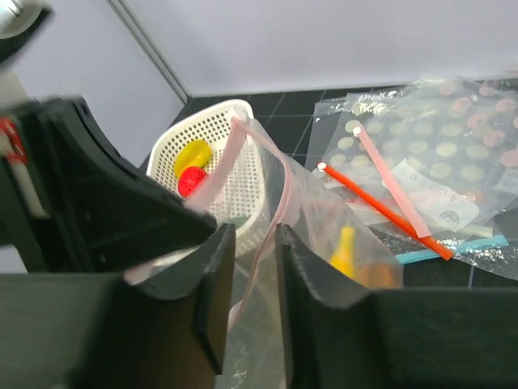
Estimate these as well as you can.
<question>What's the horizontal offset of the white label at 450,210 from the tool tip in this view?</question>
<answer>right by 25.7 centimeters</answer>
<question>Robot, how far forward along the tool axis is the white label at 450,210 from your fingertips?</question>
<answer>17.3 centimeters</answer>
